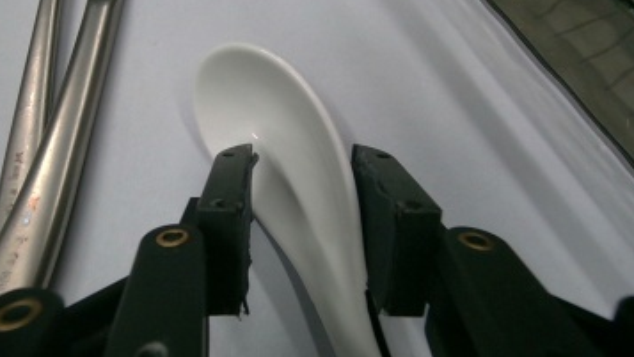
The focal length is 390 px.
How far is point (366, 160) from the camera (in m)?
0.085
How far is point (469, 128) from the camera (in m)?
0.114
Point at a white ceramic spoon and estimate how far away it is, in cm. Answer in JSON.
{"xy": [258, 107], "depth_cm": 9.8}
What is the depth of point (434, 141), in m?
0.113
